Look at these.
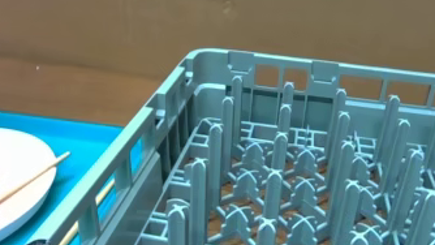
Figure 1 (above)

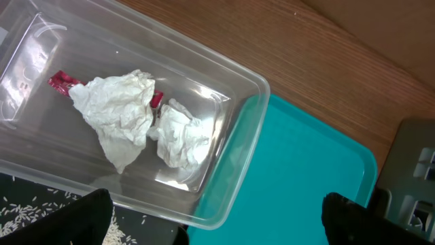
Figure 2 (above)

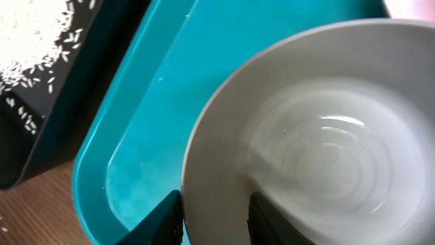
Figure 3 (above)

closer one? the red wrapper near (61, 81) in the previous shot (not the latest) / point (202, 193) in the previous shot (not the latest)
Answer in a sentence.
The nearer one is the red wrapper near (61, 81) in the previous shot (not the latest).
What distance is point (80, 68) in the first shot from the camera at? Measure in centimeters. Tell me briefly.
Maybe 69 cm.
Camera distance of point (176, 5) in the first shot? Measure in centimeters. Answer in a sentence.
That's 60 cm.
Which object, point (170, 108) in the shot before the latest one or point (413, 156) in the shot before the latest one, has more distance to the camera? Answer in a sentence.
I think point (413, 156) in the shot before the latest one.
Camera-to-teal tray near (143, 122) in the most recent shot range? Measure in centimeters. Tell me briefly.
Approximately 15 cm.
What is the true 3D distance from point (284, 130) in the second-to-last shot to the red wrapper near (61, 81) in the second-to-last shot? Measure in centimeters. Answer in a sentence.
I get 33 cm.
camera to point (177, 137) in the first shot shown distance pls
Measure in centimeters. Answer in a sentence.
I'd say 43 cm.
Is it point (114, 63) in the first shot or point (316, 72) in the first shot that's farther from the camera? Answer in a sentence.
Point (114, 63) in the first shot, it's more distant.
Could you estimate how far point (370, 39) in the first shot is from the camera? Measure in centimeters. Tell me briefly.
Maybe 55 cm.
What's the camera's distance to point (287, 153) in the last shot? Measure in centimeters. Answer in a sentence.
I'd estimate 11 cm.
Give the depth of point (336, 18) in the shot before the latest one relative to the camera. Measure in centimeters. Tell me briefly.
Estimated at 41 cm.
